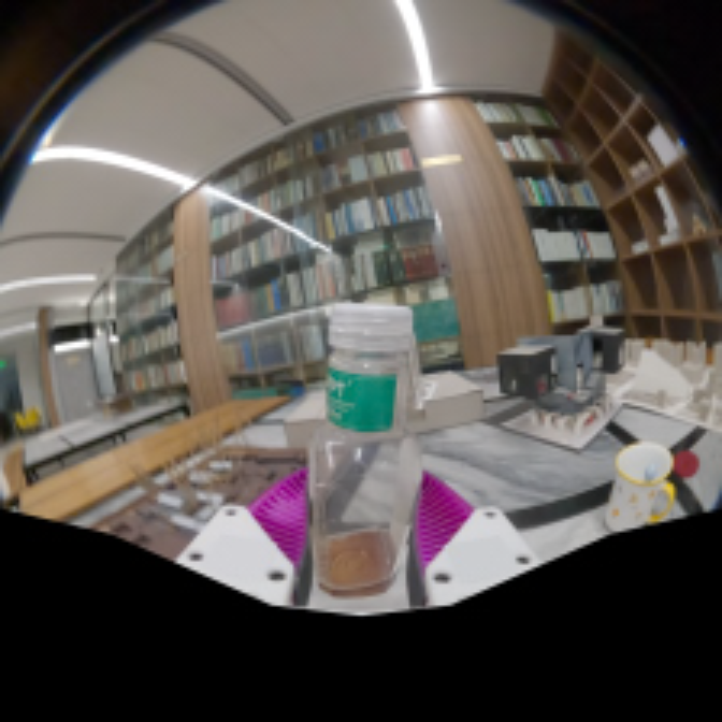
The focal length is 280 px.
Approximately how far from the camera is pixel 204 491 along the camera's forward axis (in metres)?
0.430

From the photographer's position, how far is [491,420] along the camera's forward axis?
0.675 meters

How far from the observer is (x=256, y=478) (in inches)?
19.26

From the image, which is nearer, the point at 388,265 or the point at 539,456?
the point at 539,456

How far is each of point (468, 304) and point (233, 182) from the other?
2.703m

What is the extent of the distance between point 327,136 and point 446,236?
1.558 meters

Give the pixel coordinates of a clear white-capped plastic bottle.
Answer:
[362,436]

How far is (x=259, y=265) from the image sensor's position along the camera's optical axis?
7.932 feet

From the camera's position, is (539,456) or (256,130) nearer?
(539,456)

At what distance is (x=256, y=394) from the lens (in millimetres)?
2620

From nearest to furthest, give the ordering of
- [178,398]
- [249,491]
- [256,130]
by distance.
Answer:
[249,491]
[256,130]
[178,398]

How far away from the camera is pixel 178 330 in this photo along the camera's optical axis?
9.201 feet

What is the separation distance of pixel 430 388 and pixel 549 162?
2493 mm

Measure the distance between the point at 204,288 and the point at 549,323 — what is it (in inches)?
129.74

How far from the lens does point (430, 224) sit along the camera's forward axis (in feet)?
6.611

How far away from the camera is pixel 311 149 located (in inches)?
83.43

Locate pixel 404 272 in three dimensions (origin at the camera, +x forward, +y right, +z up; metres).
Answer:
(2.098, 0.333, 0.680)

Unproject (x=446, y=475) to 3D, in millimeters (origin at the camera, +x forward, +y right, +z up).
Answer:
(478, 158, -215)
